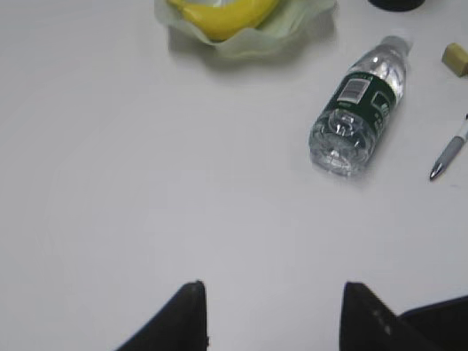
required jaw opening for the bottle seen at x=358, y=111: 5.7 centimetres
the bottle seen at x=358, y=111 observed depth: 37.9 centimetres
